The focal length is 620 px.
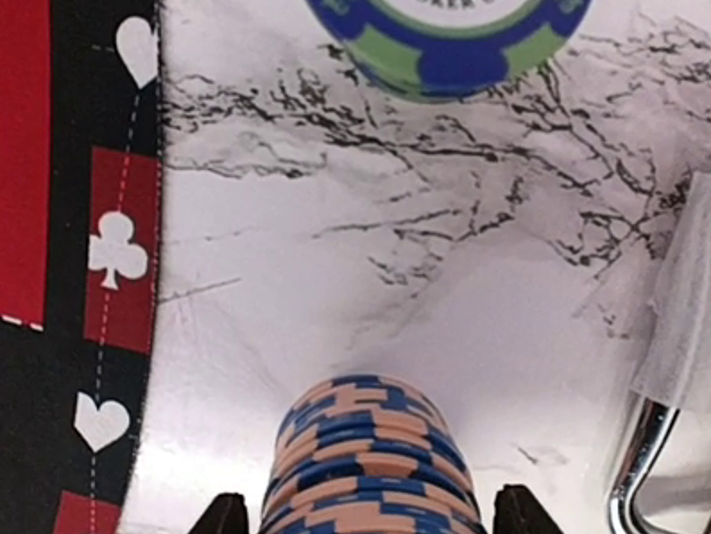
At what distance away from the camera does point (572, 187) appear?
128 mm

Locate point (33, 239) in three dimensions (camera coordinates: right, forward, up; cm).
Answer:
(-7.1, 12.4, 0.5)

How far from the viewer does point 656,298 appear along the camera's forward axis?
0.13 m

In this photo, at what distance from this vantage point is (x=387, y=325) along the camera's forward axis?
0.13 m

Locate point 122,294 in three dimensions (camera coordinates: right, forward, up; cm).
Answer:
(-5.0, 12.7, -0.7)

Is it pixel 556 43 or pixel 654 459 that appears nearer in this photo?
pixel 556 43

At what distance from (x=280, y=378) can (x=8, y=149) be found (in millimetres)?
79

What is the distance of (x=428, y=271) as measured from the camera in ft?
0.43

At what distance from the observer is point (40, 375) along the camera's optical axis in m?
0.13

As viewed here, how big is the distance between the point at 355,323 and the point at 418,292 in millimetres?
15

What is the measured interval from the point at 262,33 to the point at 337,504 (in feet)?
0.30

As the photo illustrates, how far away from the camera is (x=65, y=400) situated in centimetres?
13.2

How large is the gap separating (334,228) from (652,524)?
10.8cm

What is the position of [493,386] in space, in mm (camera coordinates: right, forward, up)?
(31, 136, -27)

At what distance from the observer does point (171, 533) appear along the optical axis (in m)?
0.14

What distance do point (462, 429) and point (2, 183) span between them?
0.12 meters

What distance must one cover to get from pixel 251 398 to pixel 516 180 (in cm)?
7.5

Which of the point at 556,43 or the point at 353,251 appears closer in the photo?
the point at 556,43

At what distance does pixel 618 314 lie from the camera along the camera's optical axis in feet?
0.44

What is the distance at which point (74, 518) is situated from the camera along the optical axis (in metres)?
0.14

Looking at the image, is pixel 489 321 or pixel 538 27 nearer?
pixel 538 27
